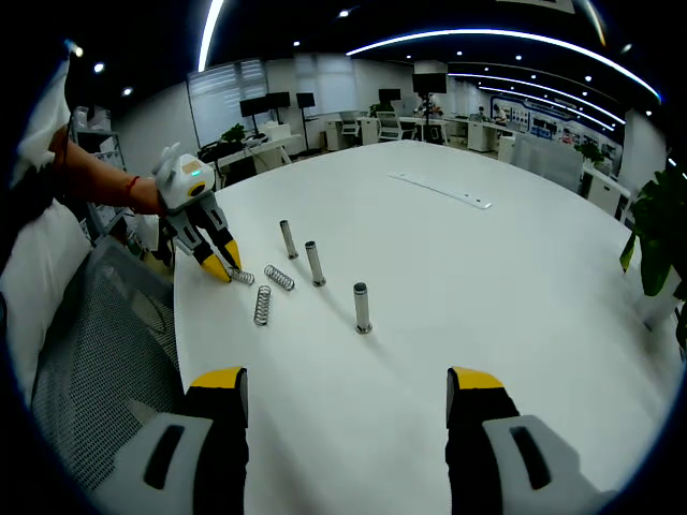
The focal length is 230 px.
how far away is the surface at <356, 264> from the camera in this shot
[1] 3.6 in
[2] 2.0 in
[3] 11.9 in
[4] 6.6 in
[3]
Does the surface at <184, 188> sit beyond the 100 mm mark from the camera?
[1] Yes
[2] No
[1]
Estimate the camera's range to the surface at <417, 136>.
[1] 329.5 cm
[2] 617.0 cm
[1]
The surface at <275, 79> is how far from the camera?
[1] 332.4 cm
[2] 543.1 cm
[1]
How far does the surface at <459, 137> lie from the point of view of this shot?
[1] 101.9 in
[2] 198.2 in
[2]
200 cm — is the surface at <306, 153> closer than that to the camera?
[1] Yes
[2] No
[2]
